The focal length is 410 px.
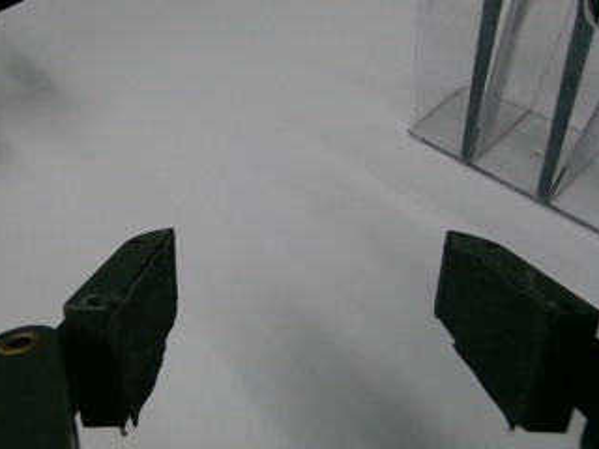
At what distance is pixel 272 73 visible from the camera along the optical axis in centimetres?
30.3

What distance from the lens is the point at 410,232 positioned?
20.3 centimetres

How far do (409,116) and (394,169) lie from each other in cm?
4.5

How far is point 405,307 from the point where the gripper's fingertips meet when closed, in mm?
87

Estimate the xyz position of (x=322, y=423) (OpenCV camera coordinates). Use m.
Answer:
(0.009, 0.077, 0.157)

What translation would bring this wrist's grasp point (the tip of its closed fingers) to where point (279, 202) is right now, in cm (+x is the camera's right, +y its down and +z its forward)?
(-1.1, -1.9, 11.4)

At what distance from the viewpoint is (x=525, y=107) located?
17.8 centimetres

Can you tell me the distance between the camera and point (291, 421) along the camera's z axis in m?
0.159

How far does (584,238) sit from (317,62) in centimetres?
20.3

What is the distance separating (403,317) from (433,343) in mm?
16

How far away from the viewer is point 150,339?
78 millimetres

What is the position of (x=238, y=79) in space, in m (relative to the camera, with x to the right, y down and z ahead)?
(-0.046, -0.110, 0.305)

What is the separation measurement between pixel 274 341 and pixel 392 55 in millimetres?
220

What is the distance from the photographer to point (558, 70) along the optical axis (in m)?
0.158

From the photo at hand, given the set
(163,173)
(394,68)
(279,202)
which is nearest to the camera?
(279,202)

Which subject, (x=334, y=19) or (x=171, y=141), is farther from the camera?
(x=334, y=19)

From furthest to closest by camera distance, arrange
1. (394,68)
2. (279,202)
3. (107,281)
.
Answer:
(394,68)
(279,202)
(107,281)

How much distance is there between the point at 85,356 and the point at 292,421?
113 millimetres

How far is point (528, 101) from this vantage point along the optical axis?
17.5cm

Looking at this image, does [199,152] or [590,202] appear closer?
[590,202]

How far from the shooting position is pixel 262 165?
0.245m

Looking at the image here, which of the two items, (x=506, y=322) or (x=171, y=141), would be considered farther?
(x=171, y=141)

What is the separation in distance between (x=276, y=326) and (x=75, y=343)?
0.125 m

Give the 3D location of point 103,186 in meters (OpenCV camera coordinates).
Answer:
(-0.128, -0.025, 0.256)

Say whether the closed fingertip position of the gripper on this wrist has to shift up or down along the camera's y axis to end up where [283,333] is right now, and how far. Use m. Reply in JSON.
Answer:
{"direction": "down", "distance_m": 0.042}

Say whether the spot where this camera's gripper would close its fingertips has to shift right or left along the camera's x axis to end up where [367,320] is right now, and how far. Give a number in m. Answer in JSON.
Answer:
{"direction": "right", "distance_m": 0.029}

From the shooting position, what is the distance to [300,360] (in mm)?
172
